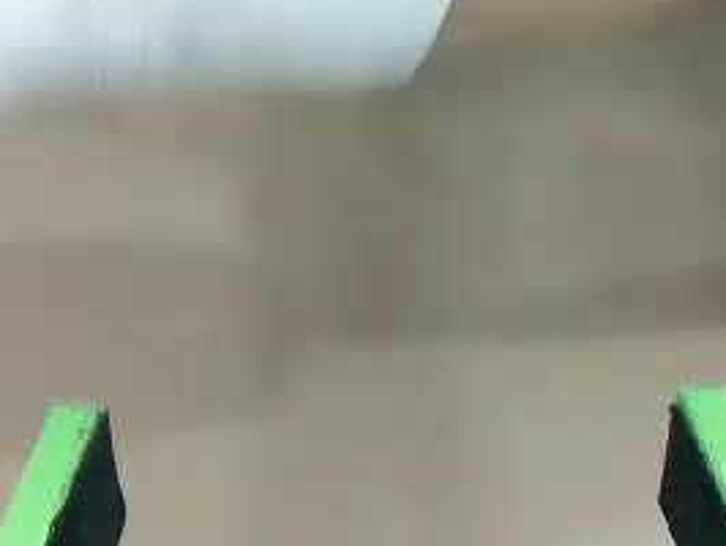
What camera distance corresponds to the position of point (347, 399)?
1.236ft

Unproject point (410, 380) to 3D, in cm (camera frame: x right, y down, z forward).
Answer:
(1.8, 4.2, 38.2)

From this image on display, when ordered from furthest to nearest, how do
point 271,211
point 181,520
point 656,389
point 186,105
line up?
point 186,105 → point 271,211 → point 656,389 → point 181,520

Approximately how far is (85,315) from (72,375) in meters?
0.027

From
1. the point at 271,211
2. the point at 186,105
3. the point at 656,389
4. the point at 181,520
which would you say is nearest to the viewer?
the point at 181,520

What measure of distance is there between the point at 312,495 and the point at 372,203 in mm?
132

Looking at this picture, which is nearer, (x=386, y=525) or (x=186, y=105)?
(x=386, y=525)

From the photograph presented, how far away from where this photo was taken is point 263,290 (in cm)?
40.0

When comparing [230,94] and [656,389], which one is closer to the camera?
[656,389]

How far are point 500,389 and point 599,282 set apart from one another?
0.066 m

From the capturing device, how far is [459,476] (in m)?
0.362

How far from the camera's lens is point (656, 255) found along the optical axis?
41.5 cm

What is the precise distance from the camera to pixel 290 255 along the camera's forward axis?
16.13 inches

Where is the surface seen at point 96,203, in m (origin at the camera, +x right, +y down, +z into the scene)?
(-0.116, -0.029, 0.419)

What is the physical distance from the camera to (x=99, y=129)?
440 mm

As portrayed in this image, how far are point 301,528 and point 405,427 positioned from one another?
5.5 cm

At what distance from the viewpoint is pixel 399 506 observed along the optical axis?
35.6 cm

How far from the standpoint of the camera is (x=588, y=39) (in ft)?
1.570

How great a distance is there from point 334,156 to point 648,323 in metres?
0.154

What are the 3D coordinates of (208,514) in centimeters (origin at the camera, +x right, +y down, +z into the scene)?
(-5.6, 8.8, 35.1)

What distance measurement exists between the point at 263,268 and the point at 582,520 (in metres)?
0.162

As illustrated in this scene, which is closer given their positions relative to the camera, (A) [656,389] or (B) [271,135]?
(A) [656,389]

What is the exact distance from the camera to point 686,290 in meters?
0.406
